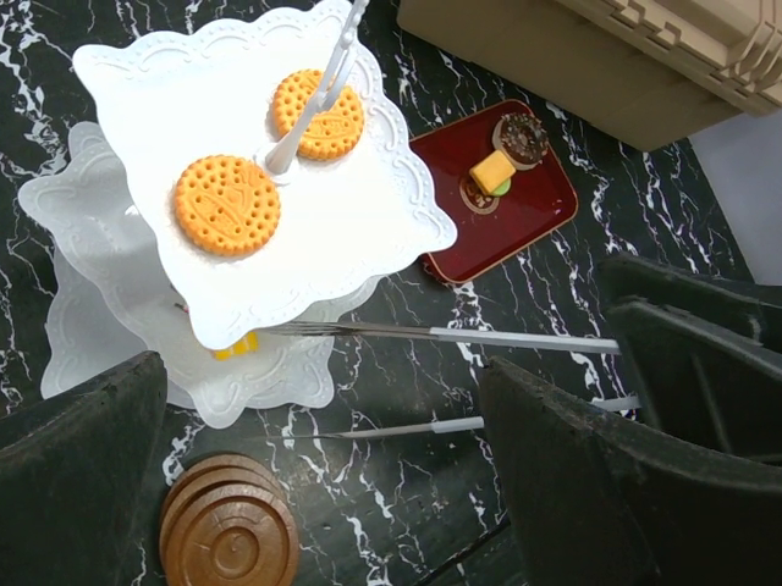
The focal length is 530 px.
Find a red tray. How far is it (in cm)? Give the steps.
Pixel: (501, 222)
Edge pixels: (447, 126), (513, 254)
Span in pixels = √((513 − 447)² + (254 − 126)²) = 144 px
Actual span ≈ 17.0 cm
Depth = focal length × actual span / span in pixels = 530 × 17.0 / 144 = 62.6 cm
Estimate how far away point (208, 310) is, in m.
0.226
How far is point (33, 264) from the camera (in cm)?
44.6
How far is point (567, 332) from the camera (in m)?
0.638
